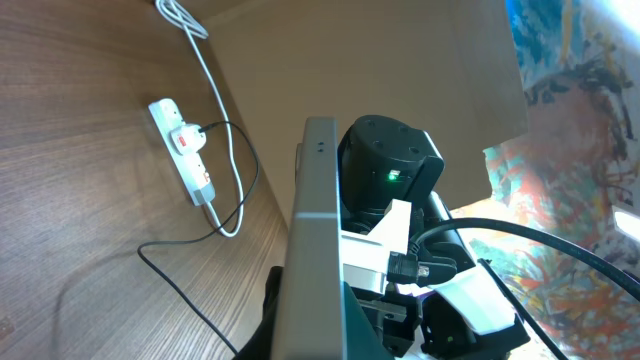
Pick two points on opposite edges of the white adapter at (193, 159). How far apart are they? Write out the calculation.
Real span ≈ 20.5 cm
Edge pixels: (165, 98), (212, 198)
Apparent span = √((212 - 165)² + (198 - 98)²) = 110 px
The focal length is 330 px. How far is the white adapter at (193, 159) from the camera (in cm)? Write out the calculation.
Depth = focal length · real span / apparent span = 330 · 20.5 / 110 = 61.5 cm
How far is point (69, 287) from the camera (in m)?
0.345
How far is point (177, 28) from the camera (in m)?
0.759
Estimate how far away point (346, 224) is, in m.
0.232
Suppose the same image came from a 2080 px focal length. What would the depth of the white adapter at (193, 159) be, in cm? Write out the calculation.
Depth = focal length · real span / apparent span = 2080 · 20.5 / 110 = 387.6 cm
